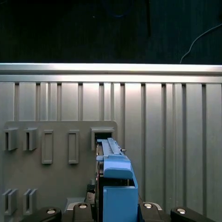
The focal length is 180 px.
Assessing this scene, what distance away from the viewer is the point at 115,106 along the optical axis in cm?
34.7

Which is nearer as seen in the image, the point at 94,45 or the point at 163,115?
the point at 163,115

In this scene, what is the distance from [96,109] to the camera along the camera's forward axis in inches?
13.51

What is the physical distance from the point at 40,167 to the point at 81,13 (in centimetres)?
110.4

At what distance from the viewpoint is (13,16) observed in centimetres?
112.2

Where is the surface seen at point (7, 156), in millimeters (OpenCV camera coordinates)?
(-189, 83, 321)

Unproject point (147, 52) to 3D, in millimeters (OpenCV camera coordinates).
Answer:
(229, -371, 1177)

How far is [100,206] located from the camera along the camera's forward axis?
0.375ft

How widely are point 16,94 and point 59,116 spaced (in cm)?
9.1

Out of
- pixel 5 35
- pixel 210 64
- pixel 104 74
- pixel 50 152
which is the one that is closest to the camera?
pixel 50 152

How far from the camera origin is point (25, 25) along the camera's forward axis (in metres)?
1.125

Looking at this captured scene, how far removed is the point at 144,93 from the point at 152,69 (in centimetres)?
4.9

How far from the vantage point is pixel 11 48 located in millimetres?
1110

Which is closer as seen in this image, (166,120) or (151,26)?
(166,120)

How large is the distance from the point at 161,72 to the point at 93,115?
6.05 inches

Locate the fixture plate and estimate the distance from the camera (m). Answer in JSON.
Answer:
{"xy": [59, 181], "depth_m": 0.325}

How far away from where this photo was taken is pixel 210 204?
14.04 inches

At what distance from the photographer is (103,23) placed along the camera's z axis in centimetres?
116.3

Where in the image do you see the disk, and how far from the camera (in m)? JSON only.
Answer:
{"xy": [115, 185], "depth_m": 0.116}
